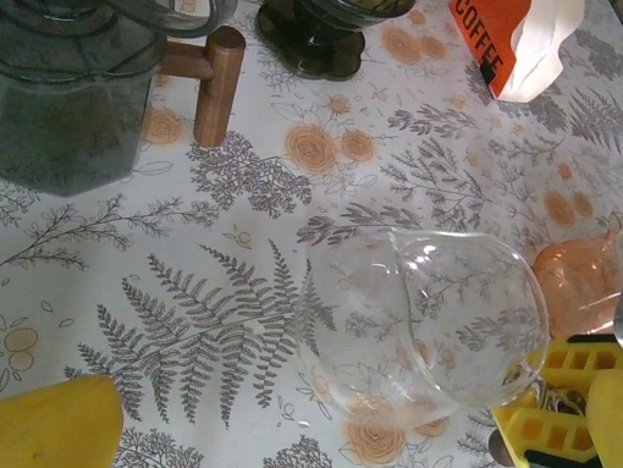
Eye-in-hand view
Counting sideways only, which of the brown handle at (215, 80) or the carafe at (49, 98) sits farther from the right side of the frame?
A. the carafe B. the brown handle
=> A
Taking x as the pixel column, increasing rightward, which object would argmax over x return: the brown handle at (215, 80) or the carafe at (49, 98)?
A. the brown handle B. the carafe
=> A
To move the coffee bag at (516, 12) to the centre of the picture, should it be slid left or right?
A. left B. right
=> A
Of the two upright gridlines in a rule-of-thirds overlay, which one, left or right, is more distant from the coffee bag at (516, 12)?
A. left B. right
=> A
